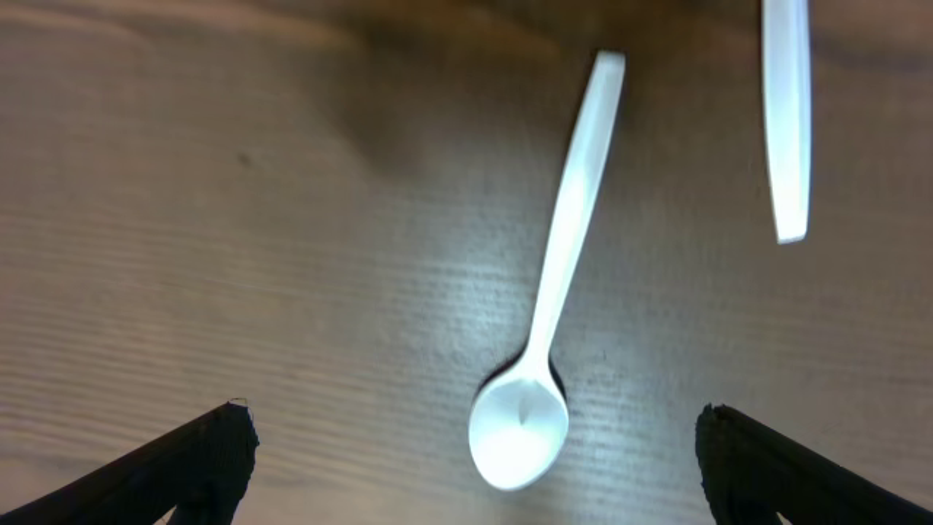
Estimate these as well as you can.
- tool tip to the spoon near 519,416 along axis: 6.5 cm
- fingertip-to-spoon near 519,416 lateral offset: 2.0 cm right
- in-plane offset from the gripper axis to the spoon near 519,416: 2.0 cm right / 5.9 cm down
